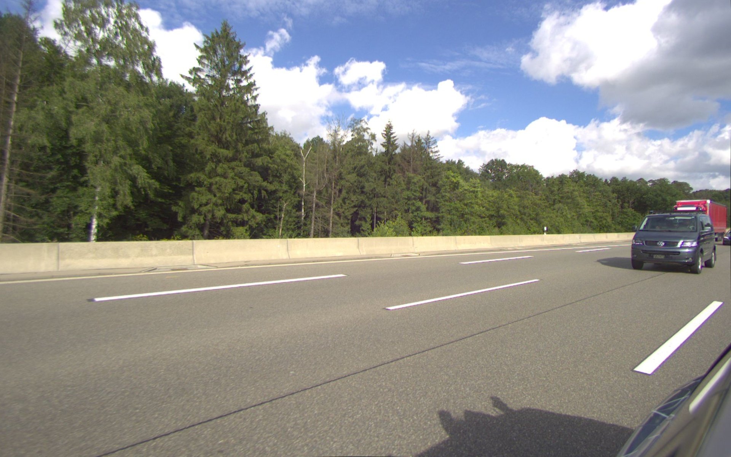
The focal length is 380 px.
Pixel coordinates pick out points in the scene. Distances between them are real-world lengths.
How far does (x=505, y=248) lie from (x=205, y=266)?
17.4m

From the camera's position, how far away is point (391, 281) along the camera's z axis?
9.70 m

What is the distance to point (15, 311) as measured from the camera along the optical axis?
612 cm

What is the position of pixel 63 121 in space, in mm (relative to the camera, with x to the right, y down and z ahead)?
(-22278, -7415, 28340)

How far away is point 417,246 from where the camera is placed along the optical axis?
19167 mm

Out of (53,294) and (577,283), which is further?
(577,283)

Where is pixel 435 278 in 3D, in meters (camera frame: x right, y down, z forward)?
(2.02, 1.42, 10.19)

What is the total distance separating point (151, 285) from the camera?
8.74 m

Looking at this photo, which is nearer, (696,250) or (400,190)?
(696,250)

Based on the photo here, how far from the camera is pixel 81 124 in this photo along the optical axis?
25466 millimetres

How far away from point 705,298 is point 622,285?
1782 millimetres

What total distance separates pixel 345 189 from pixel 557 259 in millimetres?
32440

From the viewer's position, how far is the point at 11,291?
7.86 m

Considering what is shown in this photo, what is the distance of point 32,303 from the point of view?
6710 mm

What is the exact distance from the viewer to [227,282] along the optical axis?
9323mm

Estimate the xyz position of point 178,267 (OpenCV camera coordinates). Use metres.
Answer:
(-5.81, 1.35, 12.07)

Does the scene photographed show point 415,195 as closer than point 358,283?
No

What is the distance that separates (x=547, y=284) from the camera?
9543 millimetres

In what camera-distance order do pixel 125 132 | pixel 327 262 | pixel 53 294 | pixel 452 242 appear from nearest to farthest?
pixel 53 294 < pixel 327 262 < pixel 452 242 < pixel 125 132

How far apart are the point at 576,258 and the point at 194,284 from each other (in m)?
15.6

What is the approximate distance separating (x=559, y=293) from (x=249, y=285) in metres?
7.00

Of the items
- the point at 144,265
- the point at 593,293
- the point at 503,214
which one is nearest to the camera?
the point at 593,293

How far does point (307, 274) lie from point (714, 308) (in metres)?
8.87
